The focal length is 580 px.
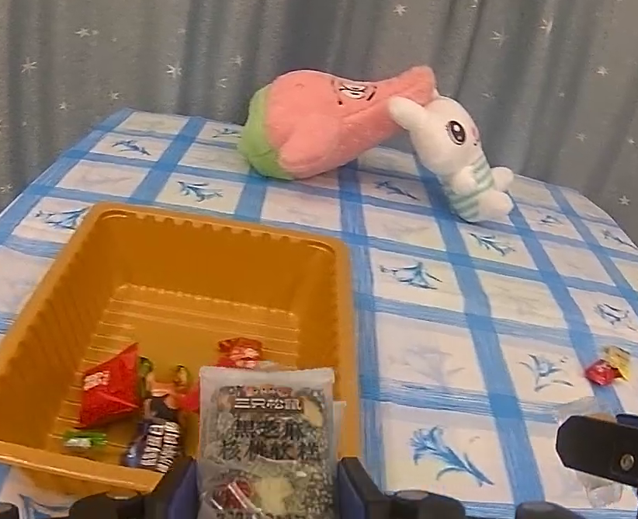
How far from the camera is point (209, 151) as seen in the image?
30.12 inches

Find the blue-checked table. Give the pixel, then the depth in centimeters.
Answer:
(479, 318), 54.0 centimeters

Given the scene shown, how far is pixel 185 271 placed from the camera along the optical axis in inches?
18.88

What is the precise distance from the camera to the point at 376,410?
41.5 centimetres

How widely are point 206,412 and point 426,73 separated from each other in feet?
2.00

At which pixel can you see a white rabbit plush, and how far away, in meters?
(459, 159), 0.670 meters

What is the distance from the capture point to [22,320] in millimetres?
326

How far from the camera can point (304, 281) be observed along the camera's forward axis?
486 mm

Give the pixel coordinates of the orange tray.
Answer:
[207,241]

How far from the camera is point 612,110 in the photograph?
0.93m

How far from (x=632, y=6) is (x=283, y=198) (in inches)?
28.11

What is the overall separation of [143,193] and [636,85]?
0.86m

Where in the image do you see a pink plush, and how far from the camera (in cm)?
[331, 128], 66.6 cm

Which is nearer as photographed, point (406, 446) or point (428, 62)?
point (406, 446)

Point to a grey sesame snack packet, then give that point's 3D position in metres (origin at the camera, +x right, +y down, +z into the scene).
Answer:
[268,458], at (-0.013, 0.052, 0.144)

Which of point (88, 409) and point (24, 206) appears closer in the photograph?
point (88, 409)

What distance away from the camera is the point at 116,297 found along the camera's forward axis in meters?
0.46

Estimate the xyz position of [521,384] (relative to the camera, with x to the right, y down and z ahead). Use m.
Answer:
(0.177, 0.103, 0.471)

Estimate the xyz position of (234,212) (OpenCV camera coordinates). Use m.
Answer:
(-0.091, -0.052, 0.627)

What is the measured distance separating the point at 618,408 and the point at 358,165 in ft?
1.64

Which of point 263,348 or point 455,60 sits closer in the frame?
point 263,348

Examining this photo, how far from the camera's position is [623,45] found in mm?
870
